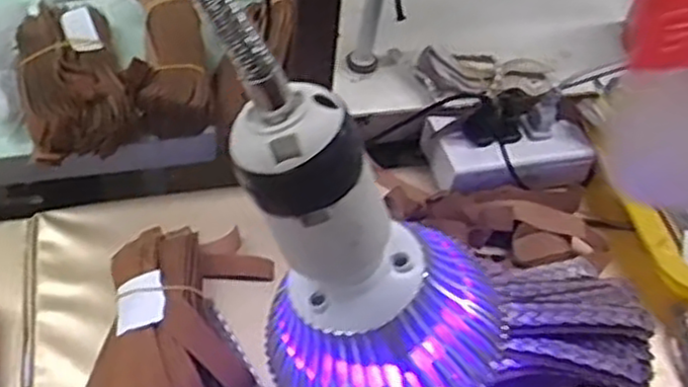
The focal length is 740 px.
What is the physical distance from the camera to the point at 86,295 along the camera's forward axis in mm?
548

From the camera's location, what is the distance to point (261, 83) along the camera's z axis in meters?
0.20

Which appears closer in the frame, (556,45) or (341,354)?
(341,354)

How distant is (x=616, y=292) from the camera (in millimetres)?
447

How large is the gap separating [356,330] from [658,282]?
0.41 meters

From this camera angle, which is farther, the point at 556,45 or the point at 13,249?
the point at 556,45

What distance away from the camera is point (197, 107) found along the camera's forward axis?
1.913 ft

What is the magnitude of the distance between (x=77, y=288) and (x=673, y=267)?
435 millimetres

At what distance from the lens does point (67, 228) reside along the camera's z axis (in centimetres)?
57.8

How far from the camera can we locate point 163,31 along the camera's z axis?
628 millimetres

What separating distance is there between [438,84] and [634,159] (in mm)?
309

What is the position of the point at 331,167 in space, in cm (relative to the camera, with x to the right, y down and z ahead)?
(-0.5, -0.7, 21.4)

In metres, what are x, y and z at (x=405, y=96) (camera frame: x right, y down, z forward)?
(0.050, -0.085, 0.665)

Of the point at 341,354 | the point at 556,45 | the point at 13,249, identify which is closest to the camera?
the point at 341,354

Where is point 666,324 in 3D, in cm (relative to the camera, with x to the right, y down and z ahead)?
(22.9, 9.5, 59.4)

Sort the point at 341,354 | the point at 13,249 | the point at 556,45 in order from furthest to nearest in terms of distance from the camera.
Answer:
the point at 556,45
the point at 13,249
the point at 341,354

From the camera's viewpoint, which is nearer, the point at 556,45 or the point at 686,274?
the point at 686,274

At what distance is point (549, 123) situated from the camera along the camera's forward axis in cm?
63.3

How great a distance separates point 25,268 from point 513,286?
1.188ft

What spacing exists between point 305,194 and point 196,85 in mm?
406

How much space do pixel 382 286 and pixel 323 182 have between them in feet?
0.18

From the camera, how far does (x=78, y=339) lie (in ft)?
1.71

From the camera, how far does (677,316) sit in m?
0.59
